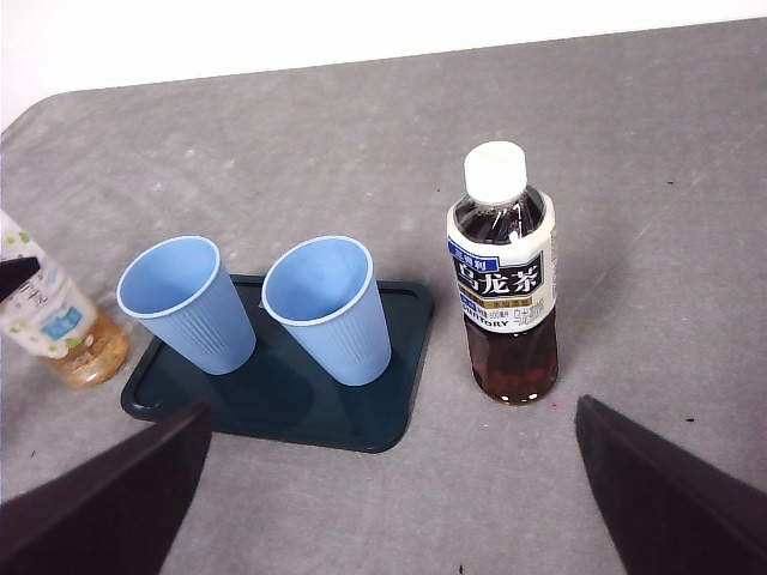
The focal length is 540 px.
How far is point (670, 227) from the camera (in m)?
0.472
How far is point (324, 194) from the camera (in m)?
0.610
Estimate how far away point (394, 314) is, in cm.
47.7
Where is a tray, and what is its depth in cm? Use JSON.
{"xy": [281, 395], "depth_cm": 44.9}
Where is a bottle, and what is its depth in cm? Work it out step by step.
Pixel: (501, 236)
Edges: (457, 274), (555, 271)
Size in the image = √((555 − 457)² + (274 − 271)²) = 98 px
Physical size ≈ 5.4 cm
Depth = focal length × physical size ÷ size in the image = 540 × 5.4 ÷ 98 = 29.8 cm
